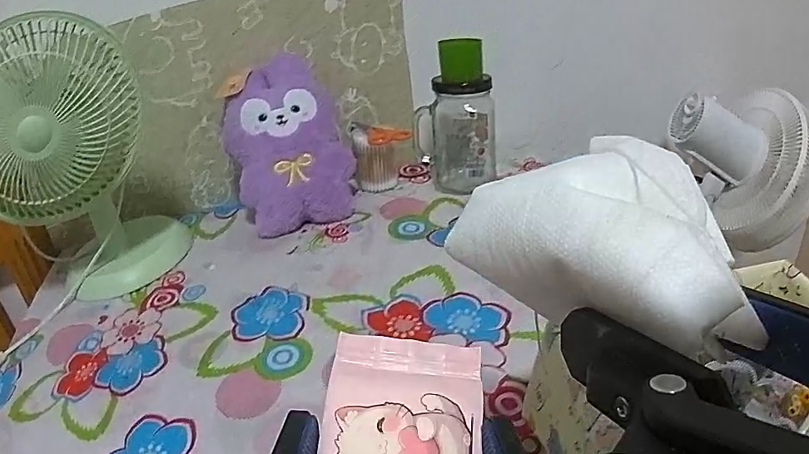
Prompt: For the log: distance between the purple plush seen at (280, 126) and the green desk fan seen at (39, 108)?
Response: 10.7 inches.

Prompt: Determine the physical width of the purple plush seen at (280, 126).
Response: 4.9 inches.

Prompt: Seen from the camera, which is farther off, the purple plush seen at (280, 126) or the green desk fan seen at (39, 108)?
Response: The purple plush.

Prompt: What's the distance from my viewpoint to the green lid seen at (460, 56)?
Response: 20.9 inches.

